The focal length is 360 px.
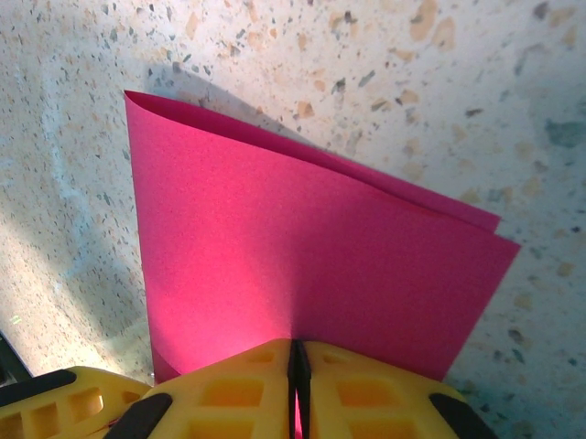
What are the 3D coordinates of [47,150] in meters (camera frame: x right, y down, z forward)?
(-0.109, -0.032, 0.156)

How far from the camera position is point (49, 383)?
0.13 meters

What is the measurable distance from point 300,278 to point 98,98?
9.2 centimetres

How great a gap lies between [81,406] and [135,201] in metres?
0.08

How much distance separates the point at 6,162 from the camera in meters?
0.19

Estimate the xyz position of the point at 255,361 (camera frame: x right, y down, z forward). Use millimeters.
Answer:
(-8, 29, 76)

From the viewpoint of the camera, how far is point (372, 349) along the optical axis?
0.256 ft

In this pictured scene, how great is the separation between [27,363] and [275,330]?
0.36 m

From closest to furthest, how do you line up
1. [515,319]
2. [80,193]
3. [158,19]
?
[515,319] → [158,19] → [80,193]

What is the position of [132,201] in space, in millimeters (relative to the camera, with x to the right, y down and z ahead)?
(-56, -7, 124)

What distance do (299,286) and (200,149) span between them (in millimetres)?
42

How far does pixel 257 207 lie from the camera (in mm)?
84

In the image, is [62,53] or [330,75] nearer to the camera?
[330,75]

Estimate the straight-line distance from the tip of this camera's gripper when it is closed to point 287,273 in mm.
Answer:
24

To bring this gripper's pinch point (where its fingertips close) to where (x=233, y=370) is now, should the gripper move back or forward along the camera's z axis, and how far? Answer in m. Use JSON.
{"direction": "back", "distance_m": 0.022}

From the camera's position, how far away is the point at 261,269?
0.09m

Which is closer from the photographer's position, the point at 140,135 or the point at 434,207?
the point at 434,207

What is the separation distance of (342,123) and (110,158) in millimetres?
93

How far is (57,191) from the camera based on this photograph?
16.3 cm

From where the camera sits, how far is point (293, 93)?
72 millimetres

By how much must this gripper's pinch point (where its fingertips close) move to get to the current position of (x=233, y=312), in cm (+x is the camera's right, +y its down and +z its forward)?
(-1.9, -0.9, 1.0)

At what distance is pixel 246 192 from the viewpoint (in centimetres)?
8.5

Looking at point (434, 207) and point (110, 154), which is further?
point (110, 154)

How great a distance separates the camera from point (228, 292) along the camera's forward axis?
0.10 metres

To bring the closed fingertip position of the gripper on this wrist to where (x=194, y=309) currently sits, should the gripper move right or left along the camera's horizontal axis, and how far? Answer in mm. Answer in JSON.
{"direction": "left", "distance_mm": 33}

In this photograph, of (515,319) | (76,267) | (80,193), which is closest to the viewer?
(515,319)

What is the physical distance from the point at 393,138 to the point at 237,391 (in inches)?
2.21
